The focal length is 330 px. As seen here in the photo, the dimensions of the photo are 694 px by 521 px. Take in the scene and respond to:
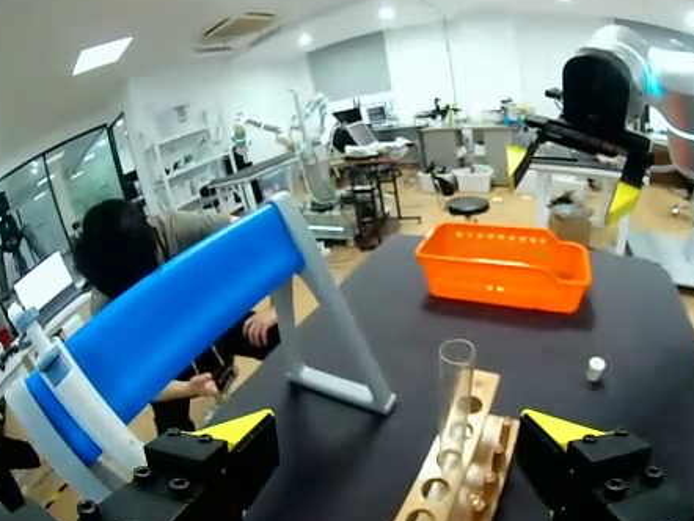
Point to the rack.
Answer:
[441,504]

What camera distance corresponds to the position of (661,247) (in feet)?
5.288

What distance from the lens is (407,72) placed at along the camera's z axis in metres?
4.878

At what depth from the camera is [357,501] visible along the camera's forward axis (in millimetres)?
278

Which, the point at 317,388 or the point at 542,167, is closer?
the point at 317,388

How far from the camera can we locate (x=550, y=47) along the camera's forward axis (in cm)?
339.0

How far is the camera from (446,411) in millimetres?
182

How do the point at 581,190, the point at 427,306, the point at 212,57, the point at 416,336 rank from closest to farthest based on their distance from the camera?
1. the point at 416,336
2. the point at 427,306
3. the point at 581,190
4. the point at 212,57

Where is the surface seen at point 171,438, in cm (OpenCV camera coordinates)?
(-4.7, 4.4, 6.9)

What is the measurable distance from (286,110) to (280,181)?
136.4cm

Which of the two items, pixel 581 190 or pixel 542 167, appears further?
pixel 581 190

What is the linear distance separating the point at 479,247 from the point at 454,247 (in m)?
0.051

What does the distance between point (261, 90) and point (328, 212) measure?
369.3 cm

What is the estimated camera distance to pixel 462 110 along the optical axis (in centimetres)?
453.6

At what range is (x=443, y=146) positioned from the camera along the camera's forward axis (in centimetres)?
372.0

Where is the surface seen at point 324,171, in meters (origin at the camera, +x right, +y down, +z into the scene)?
(-0.218, -0.802, 2.949)

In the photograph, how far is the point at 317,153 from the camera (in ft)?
9.756

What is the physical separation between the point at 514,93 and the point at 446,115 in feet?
4.043
